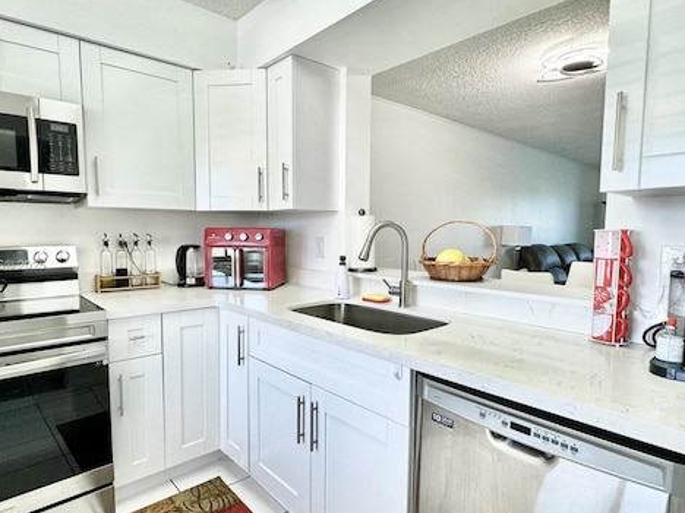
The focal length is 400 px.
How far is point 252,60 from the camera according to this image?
2224mm

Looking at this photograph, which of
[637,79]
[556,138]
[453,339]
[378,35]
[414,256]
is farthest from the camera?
[556,138]

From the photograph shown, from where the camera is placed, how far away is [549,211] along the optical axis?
6381 mm

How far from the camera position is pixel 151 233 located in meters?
2.35

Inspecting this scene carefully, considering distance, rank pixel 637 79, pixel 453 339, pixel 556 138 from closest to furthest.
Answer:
pixel 637 79
pixel 453 339
pixel 556 138

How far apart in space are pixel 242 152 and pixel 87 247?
3.25ft

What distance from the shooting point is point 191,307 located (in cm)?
184

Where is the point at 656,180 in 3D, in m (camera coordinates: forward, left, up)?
(1.01, -0.76, 0.18)

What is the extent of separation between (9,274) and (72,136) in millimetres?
672

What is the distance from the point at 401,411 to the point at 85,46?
213cm

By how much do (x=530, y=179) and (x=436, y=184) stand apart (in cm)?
241

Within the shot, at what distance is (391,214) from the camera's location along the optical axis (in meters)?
3.57

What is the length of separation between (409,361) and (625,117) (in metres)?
0.84

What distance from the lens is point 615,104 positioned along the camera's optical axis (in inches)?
41.8

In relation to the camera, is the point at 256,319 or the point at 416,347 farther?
the point at 256,319

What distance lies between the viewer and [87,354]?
4.96 ft

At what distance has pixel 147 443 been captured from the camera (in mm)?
1747

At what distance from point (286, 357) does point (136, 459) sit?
0.88 m

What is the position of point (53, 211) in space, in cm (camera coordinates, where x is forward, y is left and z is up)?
(200, 150, 23)

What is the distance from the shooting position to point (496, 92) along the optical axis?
10.9 feet

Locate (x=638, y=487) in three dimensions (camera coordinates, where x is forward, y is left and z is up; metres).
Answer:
(0.76, -0.55, -0.43)

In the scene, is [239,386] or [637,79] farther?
[239,386]

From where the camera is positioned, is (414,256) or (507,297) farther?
(414,256)
